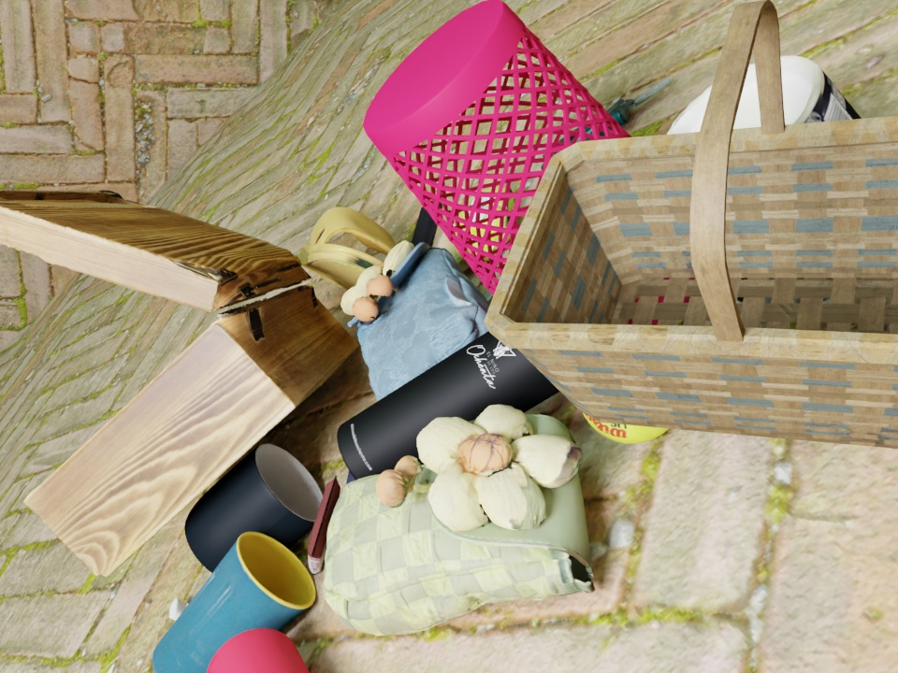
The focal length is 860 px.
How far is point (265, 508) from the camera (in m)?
0.722
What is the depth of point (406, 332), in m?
0.657
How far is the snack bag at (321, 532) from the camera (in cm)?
64.0
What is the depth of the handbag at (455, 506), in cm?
52.6
